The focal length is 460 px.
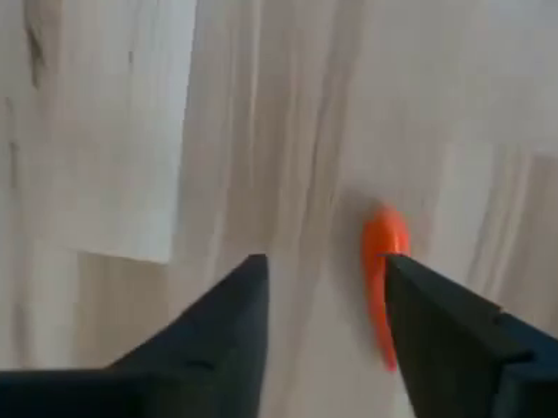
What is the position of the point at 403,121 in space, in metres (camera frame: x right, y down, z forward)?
(0.041, -0.029, 0.152)

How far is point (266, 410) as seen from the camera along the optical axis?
174 millimetres

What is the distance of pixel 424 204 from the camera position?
157 millimetres

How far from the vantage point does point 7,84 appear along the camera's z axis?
157 millimetres

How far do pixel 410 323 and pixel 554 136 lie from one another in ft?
0.334

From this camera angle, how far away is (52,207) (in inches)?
6.46

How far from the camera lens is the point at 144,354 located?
64mm

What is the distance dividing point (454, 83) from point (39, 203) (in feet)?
0.483

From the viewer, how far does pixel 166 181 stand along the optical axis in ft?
0.525

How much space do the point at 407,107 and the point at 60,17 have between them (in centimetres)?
11.8

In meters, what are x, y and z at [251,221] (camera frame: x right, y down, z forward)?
(-0.009, 0.004, 0.161)

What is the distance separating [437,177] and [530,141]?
0.107 ft

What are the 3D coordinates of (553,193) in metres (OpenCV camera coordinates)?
(0.093, -0.005, 0.154)

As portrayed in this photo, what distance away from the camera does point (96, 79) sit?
15.5 centimetres

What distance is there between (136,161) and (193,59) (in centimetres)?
4.0

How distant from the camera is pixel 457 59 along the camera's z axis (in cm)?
14.7

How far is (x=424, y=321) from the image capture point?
3.24 inches

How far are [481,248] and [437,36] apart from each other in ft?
0.240
